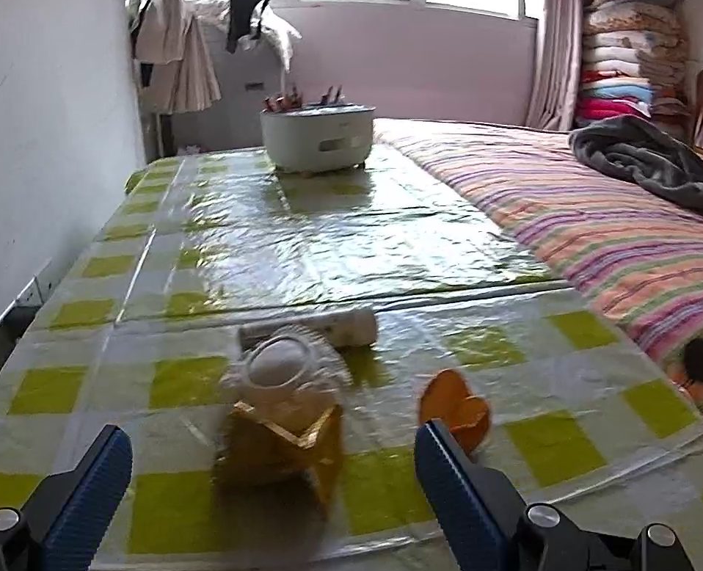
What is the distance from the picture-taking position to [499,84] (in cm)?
269.0

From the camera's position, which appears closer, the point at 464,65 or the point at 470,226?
the point at 470,226

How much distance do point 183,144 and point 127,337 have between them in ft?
6.233

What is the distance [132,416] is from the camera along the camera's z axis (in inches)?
10.21

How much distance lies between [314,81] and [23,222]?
2.188 metres

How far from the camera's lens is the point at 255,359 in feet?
0.861

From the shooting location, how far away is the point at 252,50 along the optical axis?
177.9 cm

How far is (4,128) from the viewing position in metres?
0.560

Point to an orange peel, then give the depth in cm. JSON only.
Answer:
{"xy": [457, 405], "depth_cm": 25.0}

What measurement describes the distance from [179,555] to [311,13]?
2743mm

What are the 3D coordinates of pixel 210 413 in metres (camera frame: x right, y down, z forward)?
(-0.089, 0.082, 0.269)

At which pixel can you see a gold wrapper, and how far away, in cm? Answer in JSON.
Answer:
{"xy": [288, 449], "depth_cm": 19.0}

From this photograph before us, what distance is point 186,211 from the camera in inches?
24.71

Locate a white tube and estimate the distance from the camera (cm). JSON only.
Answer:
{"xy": [332, 327], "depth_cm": 32.2}

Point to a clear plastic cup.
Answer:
[288,368]

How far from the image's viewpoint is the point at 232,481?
0.215 metres

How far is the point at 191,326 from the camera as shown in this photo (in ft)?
1.180

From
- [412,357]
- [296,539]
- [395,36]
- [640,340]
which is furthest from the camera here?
[395,36]

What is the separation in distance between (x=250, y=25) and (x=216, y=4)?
233 millimetres

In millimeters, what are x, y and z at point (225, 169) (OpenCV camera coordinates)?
(-246, -234, 856)

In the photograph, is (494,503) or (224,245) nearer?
(494,503)
